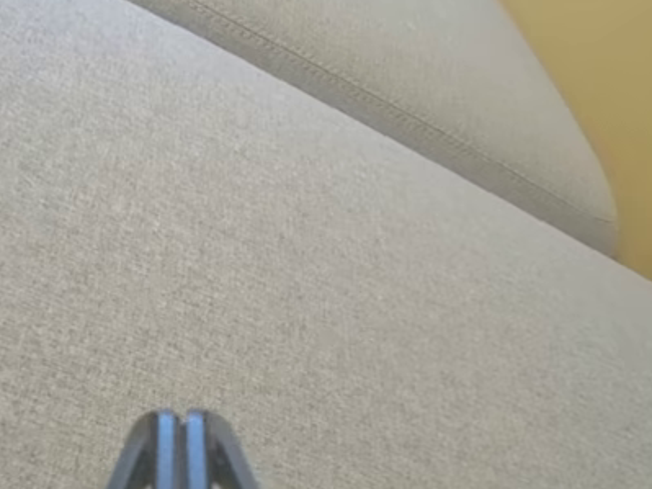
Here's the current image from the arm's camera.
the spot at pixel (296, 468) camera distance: 22.8 centimeters
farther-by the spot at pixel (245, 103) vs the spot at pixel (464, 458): 12.4 centimeters
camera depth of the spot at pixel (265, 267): 29.1 centimeters
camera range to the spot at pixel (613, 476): 32.1 centimeters
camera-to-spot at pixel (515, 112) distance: 77.9 centimeters
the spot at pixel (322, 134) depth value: 42.5 centimeters
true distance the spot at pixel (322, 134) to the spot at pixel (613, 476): 21.1 centimeters
